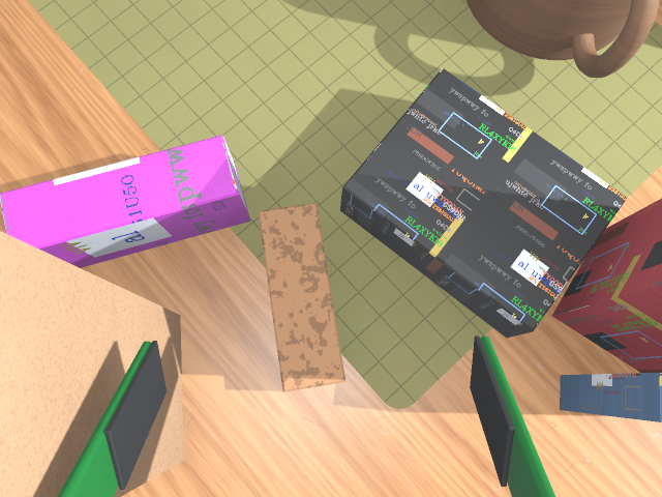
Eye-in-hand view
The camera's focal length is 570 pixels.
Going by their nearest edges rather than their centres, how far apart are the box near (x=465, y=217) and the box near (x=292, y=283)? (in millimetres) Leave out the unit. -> 11
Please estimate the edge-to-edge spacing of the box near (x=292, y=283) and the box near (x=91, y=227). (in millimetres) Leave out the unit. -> 6
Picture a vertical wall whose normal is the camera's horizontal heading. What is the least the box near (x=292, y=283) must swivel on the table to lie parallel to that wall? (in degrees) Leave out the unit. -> 81
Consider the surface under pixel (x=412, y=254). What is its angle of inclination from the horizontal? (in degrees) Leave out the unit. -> 90
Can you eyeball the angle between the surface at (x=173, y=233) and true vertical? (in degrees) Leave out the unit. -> 0
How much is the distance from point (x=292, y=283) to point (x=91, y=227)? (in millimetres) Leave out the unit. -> 84
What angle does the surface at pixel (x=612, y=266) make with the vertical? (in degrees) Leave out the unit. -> 0
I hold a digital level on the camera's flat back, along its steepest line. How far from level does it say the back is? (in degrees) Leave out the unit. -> 13
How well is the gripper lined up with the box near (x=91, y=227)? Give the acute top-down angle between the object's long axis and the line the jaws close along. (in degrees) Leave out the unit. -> 16
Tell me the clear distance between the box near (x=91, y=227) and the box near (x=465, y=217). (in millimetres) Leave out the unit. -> 43
